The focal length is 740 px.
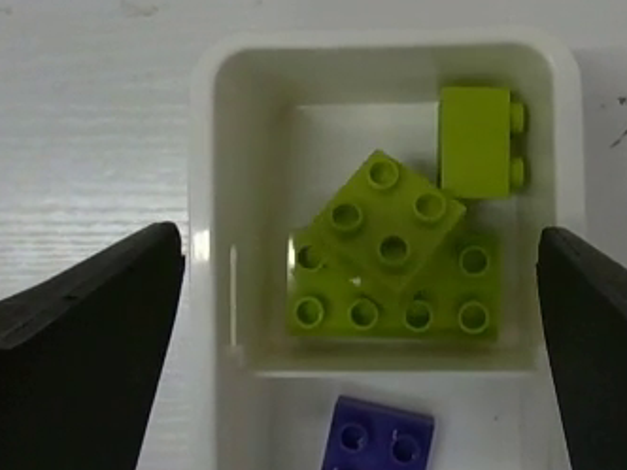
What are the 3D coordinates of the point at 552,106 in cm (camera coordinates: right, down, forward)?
(6.0, -3.2, 17.8)

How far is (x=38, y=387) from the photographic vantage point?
0.097 m

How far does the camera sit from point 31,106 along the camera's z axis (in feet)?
0.860

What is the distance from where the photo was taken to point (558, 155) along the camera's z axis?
0.582 feet

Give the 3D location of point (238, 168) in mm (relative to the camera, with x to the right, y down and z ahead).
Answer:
(-20, -19, 208)

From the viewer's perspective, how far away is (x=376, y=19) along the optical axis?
242mm

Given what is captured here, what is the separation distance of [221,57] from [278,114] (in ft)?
0.161

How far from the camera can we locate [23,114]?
262mm

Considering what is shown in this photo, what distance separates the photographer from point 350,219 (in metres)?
0.213

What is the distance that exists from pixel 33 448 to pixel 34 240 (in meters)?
0.179

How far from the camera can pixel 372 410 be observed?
234mm

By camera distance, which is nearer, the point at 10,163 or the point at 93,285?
the point at 93,285

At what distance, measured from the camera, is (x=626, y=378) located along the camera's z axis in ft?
0.308

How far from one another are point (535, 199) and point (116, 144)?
0.142 meters

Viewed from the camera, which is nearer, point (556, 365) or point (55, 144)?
point (556, 365)

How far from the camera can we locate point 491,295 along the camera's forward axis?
21.4 centimetres

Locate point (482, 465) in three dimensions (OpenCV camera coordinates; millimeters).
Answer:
(54, 72, 239)

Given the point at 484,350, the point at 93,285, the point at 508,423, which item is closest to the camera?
the point at 93,285

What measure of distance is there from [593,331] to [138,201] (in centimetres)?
18.2

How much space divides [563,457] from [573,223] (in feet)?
0.192

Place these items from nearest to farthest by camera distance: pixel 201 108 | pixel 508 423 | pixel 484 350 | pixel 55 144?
pixel 201 108, pixel 484 350, pixel 508 423, pixel 55 144

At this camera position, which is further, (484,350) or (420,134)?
(420,134)

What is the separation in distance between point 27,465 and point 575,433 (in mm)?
80
